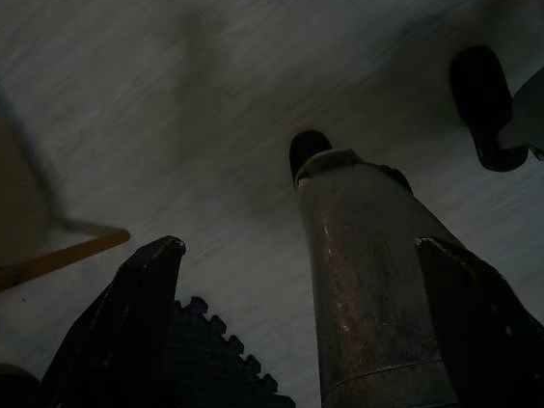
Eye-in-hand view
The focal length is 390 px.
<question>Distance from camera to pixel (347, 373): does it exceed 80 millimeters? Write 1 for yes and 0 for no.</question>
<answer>1</answer>
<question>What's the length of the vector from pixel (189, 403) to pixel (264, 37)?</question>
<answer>Close to 669 millimeters.</answer>
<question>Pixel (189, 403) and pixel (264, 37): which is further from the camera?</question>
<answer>Pixel (189, 403) is the more distant one.</answer>
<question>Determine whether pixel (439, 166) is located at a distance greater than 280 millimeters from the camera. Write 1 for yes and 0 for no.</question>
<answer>1</answer>
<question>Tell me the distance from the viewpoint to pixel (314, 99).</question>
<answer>About 590 millimeters.</answer>
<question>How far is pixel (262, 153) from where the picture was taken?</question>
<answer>I'd say 617 millimeters.</answer>
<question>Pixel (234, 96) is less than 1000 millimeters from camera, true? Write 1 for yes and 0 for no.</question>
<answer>1</answer>
